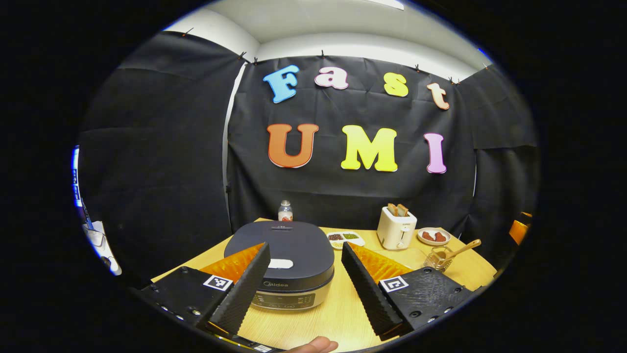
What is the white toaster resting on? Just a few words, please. the wooden table
How far does the dark rice cooker seen at x=289, y=264 sit from the divided dish seen at x=345, y=238? 501 mm
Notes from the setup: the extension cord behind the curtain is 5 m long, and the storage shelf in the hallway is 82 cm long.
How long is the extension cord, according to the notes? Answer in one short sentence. The extension cord is 5 m long.
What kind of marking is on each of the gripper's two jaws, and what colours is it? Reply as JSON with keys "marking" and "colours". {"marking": "square fiducial tag", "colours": ["black", "white"]}
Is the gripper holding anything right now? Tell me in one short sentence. No, the gripper's jaws are open and nothing is held between them.
From where this photo was taken, how far away is the small bottle seen at x=285, y=211? 642 mm
